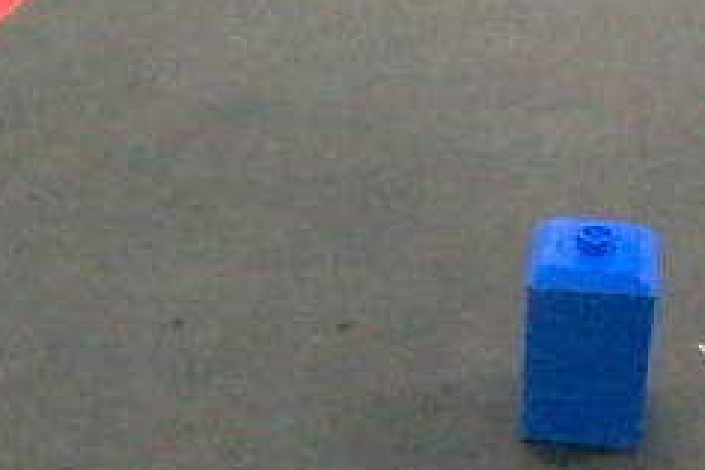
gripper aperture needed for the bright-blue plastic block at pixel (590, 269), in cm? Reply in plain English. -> Side to side, the width of the bright-blue plastic block at pixel (590, 269) is about 4.4 cm.
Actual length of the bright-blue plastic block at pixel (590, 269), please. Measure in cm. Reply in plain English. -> Taking its longest dimension, the bright-blue plastic block at pixel (590, 269) measures about 8.3 cm.
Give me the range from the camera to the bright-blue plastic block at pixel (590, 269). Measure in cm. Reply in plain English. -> Along the camera's viewing axis, the bright-blue plastic block at pixel (590, 269) is 42.1 cm out.
